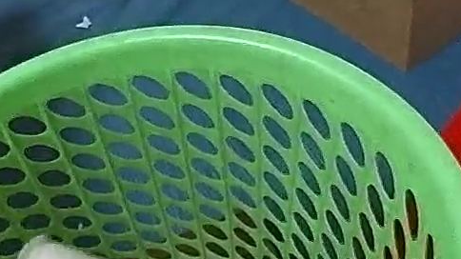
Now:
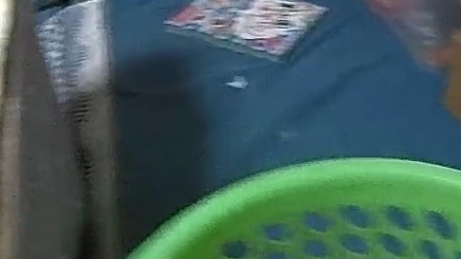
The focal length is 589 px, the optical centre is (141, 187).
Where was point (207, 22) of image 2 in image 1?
out of view
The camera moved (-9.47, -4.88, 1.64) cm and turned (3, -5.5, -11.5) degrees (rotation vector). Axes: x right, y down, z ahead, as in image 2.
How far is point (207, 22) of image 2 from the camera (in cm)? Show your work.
In image 1: out of view, so can't triangulate
Depth by eye ≈ 91.4 cm
